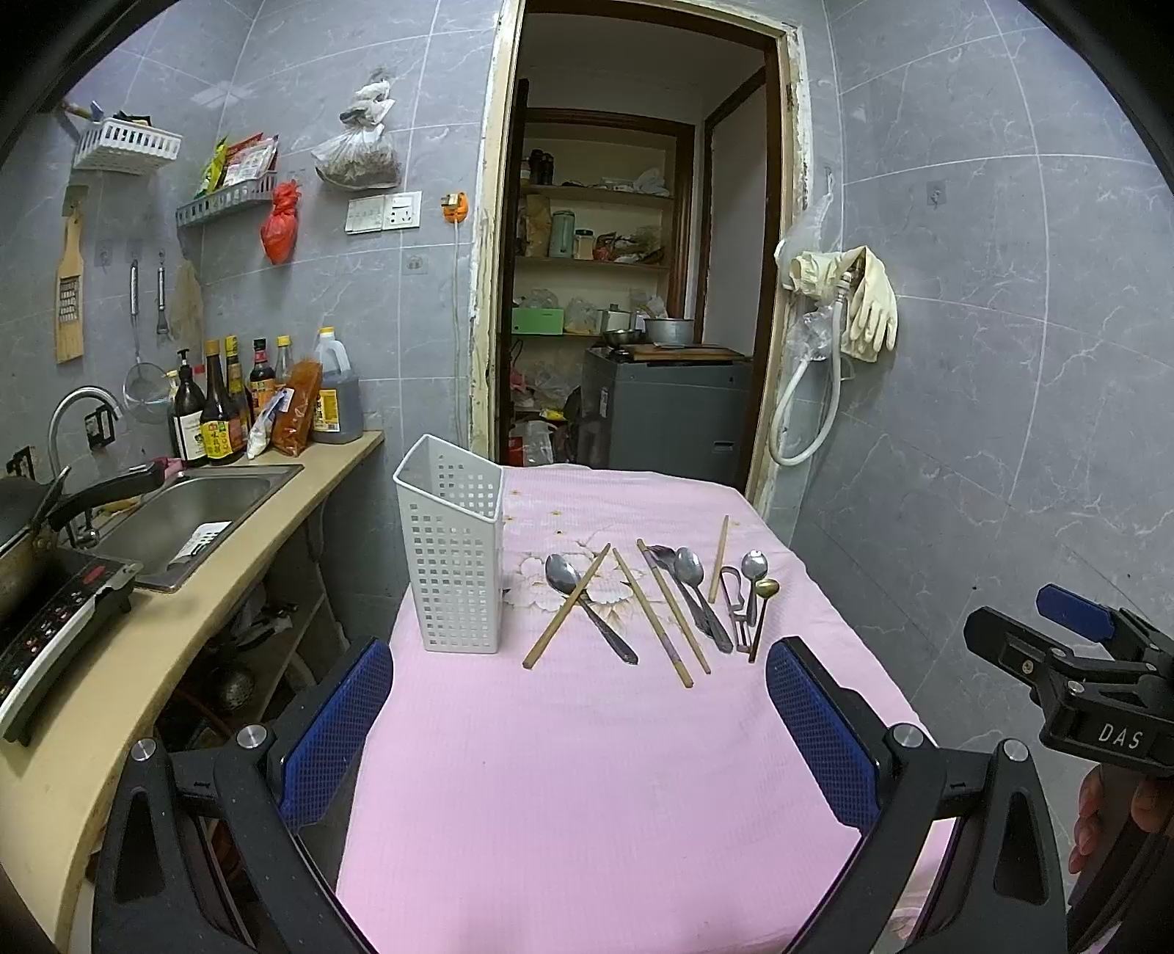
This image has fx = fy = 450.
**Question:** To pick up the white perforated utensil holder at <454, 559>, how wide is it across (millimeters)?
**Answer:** 77 millimeters

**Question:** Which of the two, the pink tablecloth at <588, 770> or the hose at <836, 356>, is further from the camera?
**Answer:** The hose

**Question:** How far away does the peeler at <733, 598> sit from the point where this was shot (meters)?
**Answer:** 0.484 meters

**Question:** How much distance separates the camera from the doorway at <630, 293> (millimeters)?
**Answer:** 2077 millimeters

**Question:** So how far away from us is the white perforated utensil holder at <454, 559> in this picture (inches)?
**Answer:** 13.5 inches

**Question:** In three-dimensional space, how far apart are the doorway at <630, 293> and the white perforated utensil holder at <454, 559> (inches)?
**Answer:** 82.8 inches

